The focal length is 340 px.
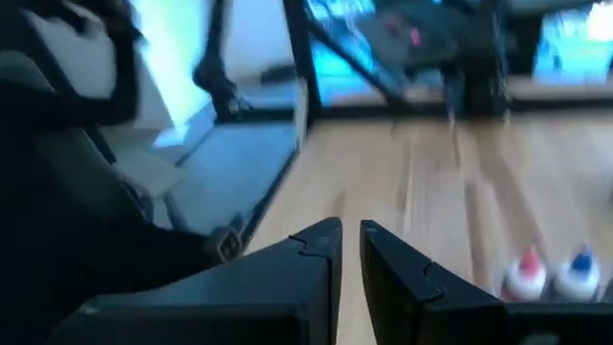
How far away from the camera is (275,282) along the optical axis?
0.061 metres

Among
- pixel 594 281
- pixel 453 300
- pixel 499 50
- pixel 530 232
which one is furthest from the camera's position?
pixel 499 50

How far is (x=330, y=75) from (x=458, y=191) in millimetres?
379

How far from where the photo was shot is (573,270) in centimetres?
27.2

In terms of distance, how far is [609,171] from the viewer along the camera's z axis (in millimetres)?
483

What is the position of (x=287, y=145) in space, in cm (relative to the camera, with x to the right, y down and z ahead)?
(-4.0, -5.8, 73.0)

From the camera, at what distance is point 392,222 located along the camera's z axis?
48.8 cm

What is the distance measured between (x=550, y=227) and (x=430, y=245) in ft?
0.519

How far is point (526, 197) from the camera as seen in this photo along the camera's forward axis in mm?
476

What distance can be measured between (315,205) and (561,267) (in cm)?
34.3

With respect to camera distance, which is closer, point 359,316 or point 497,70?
point 359,316

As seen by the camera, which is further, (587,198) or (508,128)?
(508,128)

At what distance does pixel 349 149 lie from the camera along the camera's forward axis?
0.668 meters

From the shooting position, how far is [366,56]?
709 millimetres

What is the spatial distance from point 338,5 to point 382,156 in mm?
313

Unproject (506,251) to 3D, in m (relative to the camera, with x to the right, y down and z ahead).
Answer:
(0.252, 0.099, 0.409)

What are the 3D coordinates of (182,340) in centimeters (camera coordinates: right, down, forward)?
(-1.3, 1.8, 3.7)

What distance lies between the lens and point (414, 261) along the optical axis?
0.242ft

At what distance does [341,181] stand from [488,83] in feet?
1.195

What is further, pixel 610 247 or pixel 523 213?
pixel 523 213

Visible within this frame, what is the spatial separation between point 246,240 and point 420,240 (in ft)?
0.835

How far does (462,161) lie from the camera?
0.572 meters

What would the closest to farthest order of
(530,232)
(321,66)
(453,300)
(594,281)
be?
(453,300), (594,281), (530,232), (321,66)
